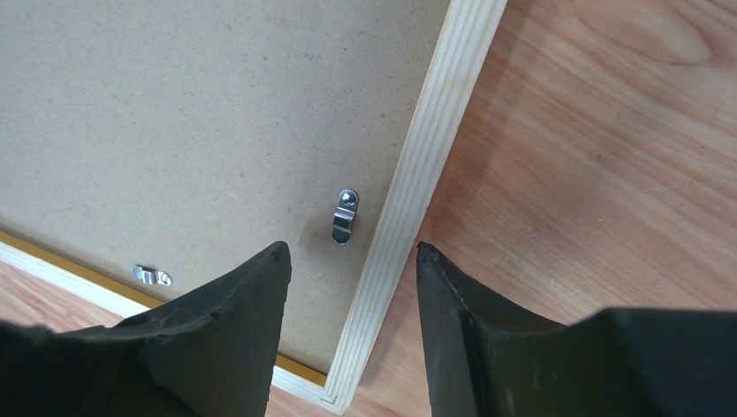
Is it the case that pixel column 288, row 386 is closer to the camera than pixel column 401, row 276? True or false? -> False
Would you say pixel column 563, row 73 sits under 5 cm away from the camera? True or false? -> False
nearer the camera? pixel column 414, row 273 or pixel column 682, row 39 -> Pixel column 682, row 39
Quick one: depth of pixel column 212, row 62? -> ~14.3 cm
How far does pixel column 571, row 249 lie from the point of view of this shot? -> ~14.3 cm
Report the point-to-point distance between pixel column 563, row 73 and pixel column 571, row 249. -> ~6.4 cm
